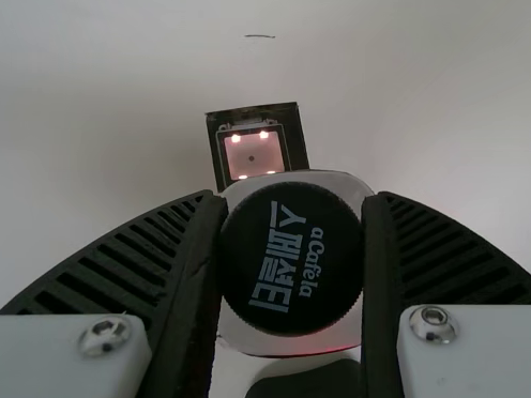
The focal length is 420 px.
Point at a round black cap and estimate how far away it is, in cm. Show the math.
Location: (291, 278)
Opposite edges: (291, 182), (291, 335)
Span in pixels = 335 − 182 = 153 px
True span ≈ 3.8 cm
Depth = focal length × true span ÷ span in pixels = 420 × 3.8 ÷ 153 = 10.4 cm
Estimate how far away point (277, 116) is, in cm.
32.6
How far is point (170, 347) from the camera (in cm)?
7.2
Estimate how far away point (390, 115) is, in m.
0.346
